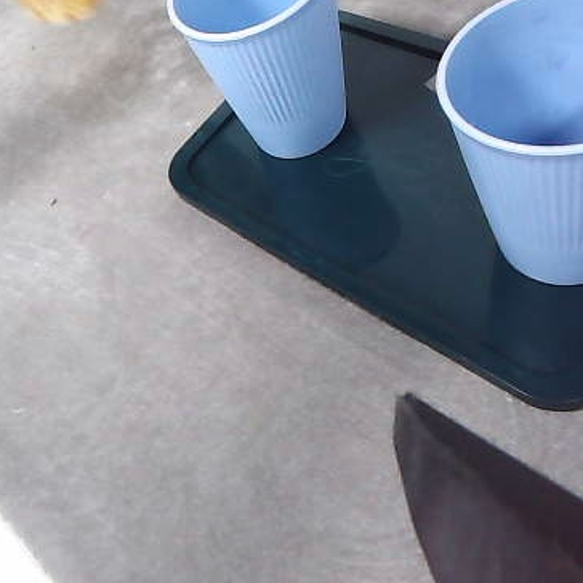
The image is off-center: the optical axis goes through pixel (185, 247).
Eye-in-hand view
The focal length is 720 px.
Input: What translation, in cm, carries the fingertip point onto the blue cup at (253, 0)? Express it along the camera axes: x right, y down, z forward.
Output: [3.6, -16.4, 26.9]
